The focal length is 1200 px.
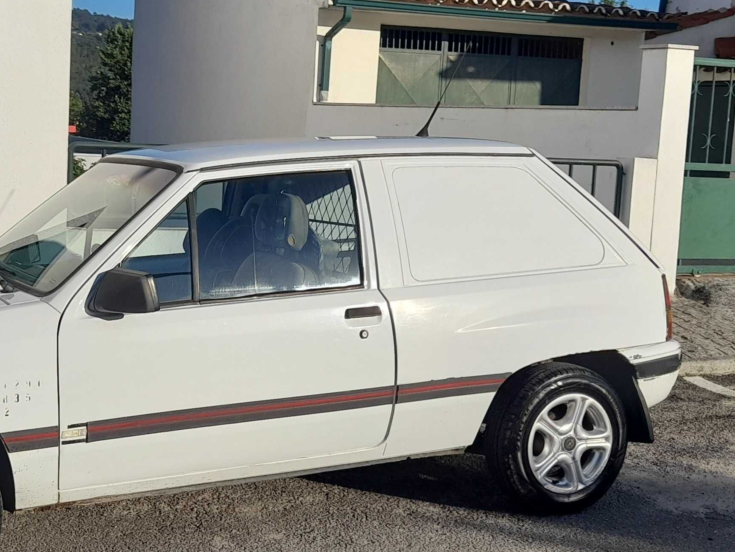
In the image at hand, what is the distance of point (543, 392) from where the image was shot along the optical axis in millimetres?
5401

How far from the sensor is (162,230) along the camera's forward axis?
15.5 feet

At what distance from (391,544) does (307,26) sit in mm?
12737

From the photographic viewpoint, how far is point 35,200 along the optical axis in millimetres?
8717

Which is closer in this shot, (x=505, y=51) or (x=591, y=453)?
(x=591, y=453)

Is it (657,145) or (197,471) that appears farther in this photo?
(657,145)

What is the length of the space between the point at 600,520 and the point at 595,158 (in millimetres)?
6767

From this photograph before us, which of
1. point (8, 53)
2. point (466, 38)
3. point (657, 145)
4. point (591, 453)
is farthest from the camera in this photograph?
point (466, 38)

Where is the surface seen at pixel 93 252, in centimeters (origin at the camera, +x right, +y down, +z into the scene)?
(-108, -9, 464)

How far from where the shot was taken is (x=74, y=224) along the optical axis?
16.6ft

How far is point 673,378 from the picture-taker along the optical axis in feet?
19.3

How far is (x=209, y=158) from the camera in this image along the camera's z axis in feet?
16.4

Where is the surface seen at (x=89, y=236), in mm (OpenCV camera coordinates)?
(-1147, -163, 4835)

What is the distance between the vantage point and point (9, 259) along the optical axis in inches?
203

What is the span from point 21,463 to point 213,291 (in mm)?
1008

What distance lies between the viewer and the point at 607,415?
5649 millimetres

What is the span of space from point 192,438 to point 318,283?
834 millimetres

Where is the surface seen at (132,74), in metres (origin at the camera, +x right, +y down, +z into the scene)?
(-4.56, -3.91, 22.80)

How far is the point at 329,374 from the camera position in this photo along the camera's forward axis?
4915 millimetres

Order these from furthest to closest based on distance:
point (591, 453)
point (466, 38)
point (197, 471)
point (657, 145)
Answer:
point (466, 38) → point (657, 145) → point (591, 453) → point (197, 471)

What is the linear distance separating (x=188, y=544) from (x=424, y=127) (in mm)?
2403

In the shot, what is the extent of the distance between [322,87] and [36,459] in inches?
518
